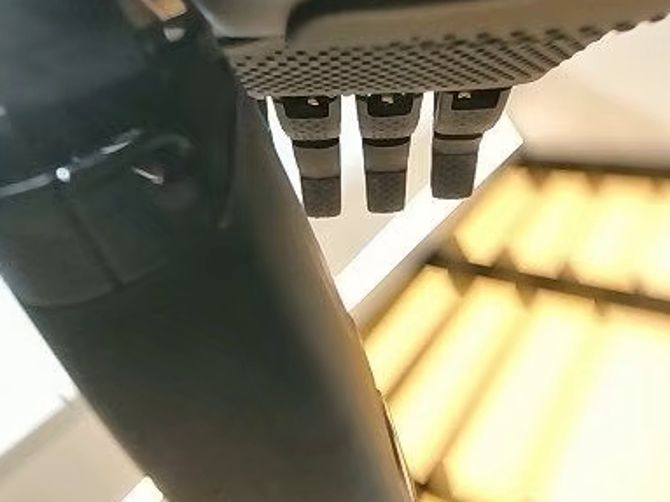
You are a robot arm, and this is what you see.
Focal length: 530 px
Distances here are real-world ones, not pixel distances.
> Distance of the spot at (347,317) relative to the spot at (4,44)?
It's about 4.7 centimetres.
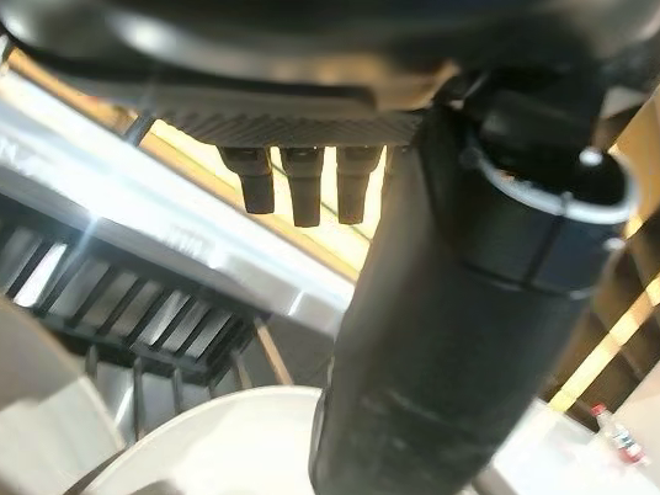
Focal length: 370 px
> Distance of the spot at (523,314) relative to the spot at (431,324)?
It's about 1.4 centimetres.
